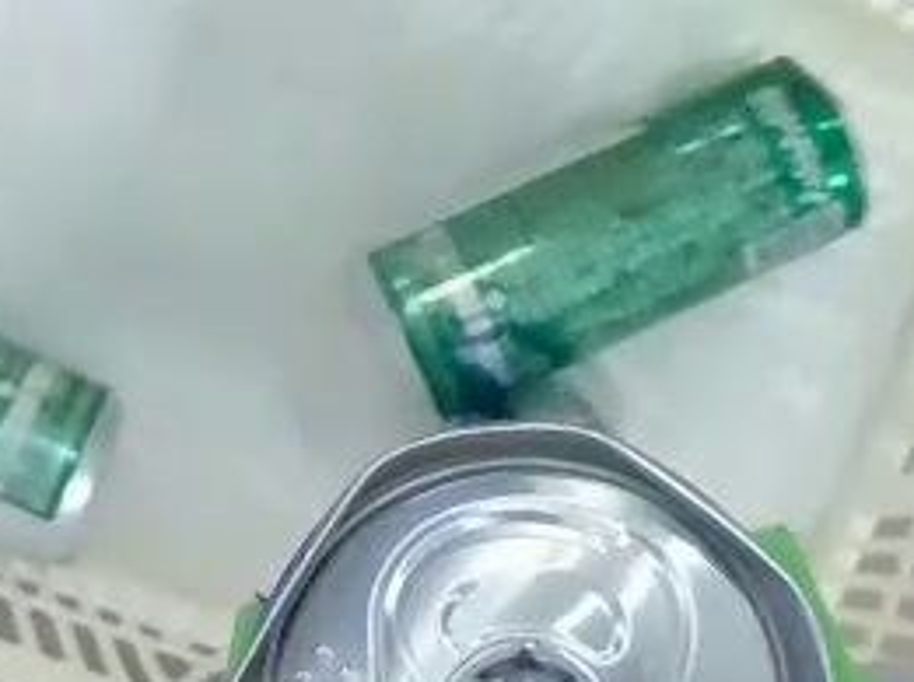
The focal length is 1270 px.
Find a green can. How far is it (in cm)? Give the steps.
Position in the image: (740, 176)
Edge pixels: (411, 347), (847, 130)
Size in the image = √((847 - 411)² + (347 - 130)²) = 487 px
Actual size ≈ 12.8 cm
Distance from the camera = focal length × actual size / size in the image = 1270 × 12.8 / 487 = 33.4 cm
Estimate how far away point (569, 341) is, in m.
0.326
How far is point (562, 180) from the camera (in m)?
0.330
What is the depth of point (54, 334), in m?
0.344
